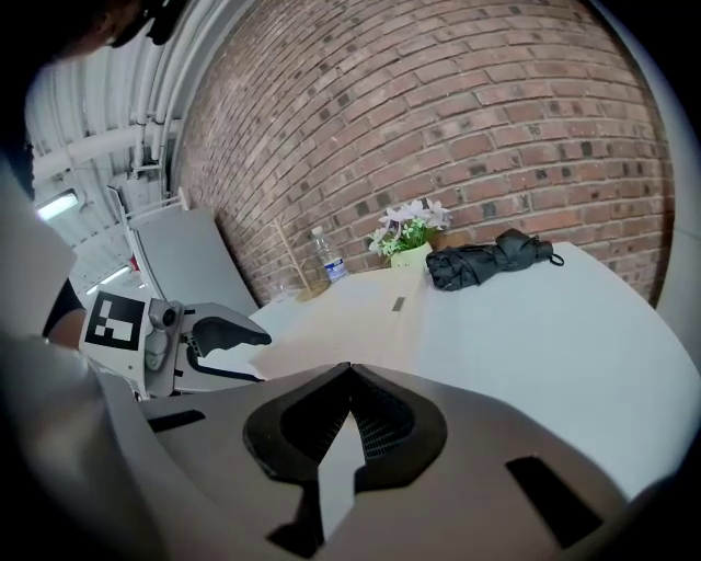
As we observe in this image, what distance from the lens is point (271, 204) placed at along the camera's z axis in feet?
2.262

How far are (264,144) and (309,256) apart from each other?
1.820 feet

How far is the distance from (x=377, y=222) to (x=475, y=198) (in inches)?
11.71

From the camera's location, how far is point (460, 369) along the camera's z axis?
16.3 centimetres

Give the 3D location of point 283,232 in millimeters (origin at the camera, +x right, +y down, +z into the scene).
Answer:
(-264, -195, 609)

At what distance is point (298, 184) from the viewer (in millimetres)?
576

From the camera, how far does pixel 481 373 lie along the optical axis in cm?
14.6

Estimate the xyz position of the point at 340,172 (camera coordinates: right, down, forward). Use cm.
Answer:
(-3.3, -36.3, 48.7)

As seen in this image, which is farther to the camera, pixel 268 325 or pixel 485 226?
pixel 268 325

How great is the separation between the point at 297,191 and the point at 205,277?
79.3cm

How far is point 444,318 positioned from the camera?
0.825ft

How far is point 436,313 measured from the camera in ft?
0.885

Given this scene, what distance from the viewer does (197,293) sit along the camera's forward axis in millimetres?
775

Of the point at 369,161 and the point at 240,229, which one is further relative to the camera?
the point at 240,229

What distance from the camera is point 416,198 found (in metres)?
0.425

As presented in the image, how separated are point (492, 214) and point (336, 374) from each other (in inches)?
20.49

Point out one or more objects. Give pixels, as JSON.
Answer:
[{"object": "grey partition", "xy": [180, 267]}]

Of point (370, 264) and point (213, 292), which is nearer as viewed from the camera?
point (370, 264)
